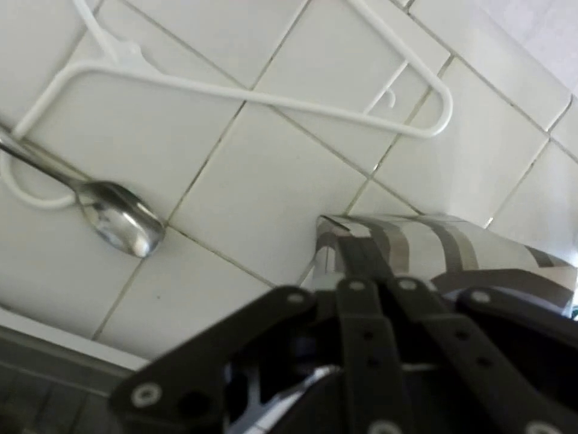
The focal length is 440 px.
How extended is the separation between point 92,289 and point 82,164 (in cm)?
9.2

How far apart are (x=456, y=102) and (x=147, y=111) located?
0.232 metres

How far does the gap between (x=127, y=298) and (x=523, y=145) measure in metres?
0.336

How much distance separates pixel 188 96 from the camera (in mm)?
306

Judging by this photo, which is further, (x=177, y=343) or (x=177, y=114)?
(x=177, y=343)

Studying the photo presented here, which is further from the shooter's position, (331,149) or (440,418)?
(331,149)

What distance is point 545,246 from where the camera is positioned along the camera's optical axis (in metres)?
0.391

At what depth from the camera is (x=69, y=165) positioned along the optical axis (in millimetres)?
300

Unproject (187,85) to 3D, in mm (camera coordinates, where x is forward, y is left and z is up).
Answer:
(301, 70, 90)

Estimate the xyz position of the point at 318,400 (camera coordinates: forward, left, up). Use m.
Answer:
(0.087, -0.006, -0.036)

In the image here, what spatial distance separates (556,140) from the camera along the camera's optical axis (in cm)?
37.0

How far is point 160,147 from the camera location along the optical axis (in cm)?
30.9

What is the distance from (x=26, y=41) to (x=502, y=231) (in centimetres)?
38.3

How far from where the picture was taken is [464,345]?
0.095m

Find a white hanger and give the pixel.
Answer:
(283, 102)

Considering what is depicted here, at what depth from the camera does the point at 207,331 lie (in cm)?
10.6

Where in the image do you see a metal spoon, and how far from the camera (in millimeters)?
(121, 217), 288 millimeters

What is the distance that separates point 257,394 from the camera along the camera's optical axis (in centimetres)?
10.8
